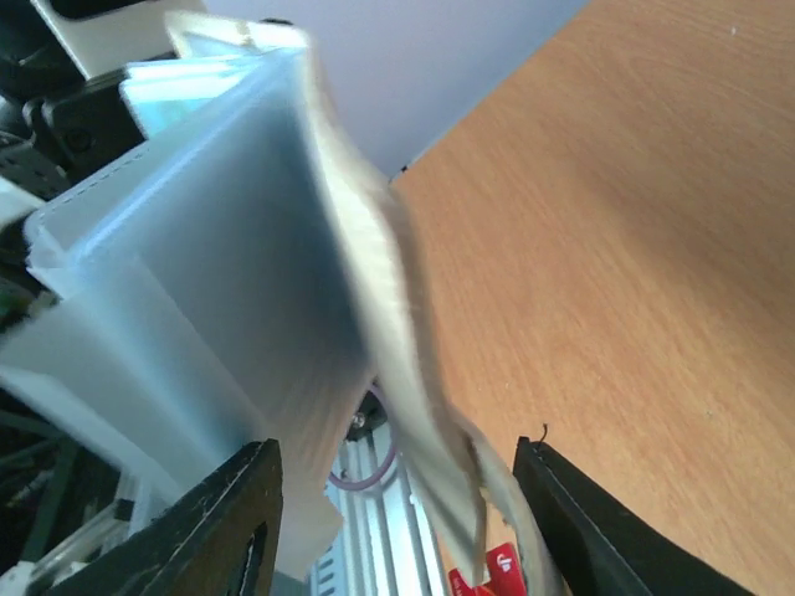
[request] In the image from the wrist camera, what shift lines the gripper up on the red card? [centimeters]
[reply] right: 6.9 centimeters and down: 22.1 centimeters
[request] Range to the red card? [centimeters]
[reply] about 30.7 centimeters
